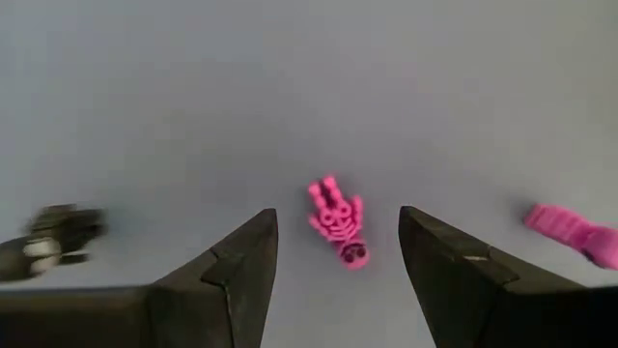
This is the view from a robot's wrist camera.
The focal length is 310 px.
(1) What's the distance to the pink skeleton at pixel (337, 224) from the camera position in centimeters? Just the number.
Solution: 11.1
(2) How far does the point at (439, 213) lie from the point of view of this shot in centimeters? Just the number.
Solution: 12.3
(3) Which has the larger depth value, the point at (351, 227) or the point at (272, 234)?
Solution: point at (351, 227)
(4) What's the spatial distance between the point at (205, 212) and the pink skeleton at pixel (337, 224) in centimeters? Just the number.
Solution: 4.9
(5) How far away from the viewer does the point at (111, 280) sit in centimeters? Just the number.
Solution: 11.8
